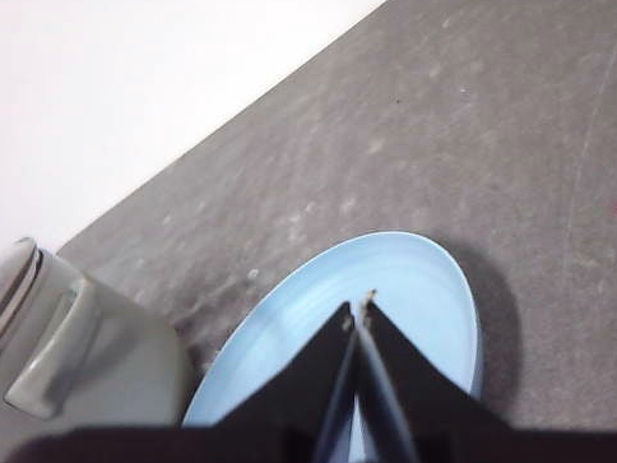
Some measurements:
### Is the gap between the camera and the point at [532, 142] smaller than 30 inches? Write 1 for yes and 0 for no.
1

### Is the gap between the camera and the point at [161, 383] smaller than 6 inches? Write 1 for yes and 0 for no.
0

### Is the gap between the camera and the point at [376, 110] smaller than 39 inches? Write 1 for yes and 0 for no.
1

### Is the gap between the camera and the point at [274, 410] smaller than 4 inches? Write 1 for yes and 0 for no.
1

